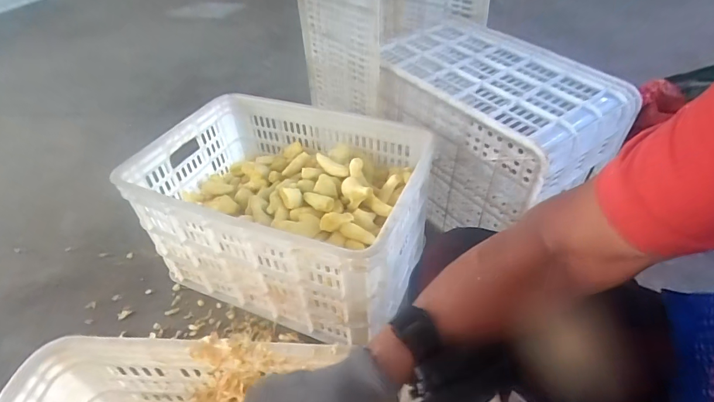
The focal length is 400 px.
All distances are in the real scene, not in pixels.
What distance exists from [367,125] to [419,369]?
2.060 ft

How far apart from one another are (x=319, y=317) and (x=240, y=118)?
0.52m

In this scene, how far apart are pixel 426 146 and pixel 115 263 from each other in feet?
2.48

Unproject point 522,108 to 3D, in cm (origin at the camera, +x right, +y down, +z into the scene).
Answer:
(30.5, -17.0, 73.8)

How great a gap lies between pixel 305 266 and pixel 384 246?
0.13m

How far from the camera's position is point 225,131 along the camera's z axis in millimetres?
963

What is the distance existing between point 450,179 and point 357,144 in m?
0.22

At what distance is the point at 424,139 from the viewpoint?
0.80m

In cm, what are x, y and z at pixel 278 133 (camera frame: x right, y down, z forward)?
(-18.7, -15.9, 95.1)

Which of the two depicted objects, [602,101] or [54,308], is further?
[54,308]

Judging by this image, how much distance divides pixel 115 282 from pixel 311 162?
51.1 centimetres

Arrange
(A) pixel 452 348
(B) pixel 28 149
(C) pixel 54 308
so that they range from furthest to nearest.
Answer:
1. (B) pixel 28 149
2. (C) pixel 54 308
3. (A) pixel 452 348

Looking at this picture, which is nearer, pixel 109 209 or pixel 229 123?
pixel 229 123

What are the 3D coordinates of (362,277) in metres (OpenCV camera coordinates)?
(0.008, 0.111, 0.583)

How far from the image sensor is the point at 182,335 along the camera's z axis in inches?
31.32

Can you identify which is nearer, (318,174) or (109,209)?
(318,174)

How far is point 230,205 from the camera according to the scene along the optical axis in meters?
0.84

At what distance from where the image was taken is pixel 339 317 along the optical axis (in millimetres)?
700

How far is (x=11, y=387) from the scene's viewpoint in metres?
0.43

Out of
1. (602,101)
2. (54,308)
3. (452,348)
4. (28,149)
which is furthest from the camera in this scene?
(28,149)

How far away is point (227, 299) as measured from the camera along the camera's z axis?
2.713 ft

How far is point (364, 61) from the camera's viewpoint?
2.922 ft

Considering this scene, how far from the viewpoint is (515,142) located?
2.209 feet
